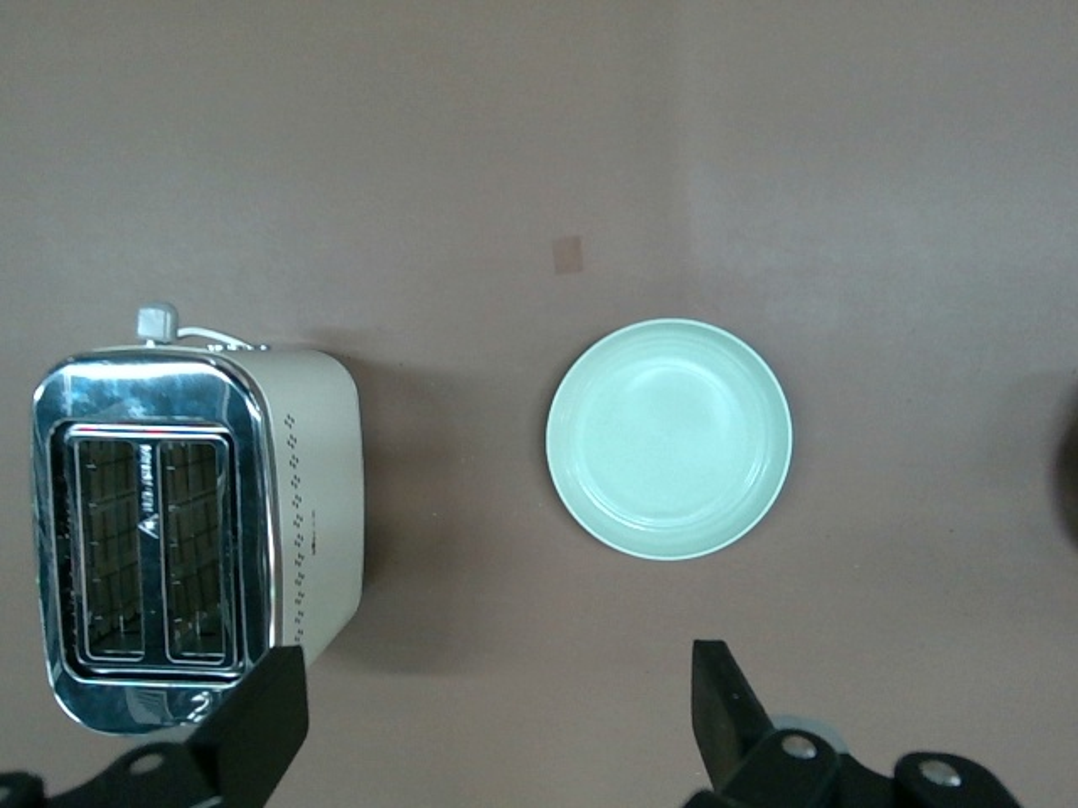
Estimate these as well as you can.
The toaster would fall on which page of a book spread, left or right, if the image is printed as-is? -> Left.
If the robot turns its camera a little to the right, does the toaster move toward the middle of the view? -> No.
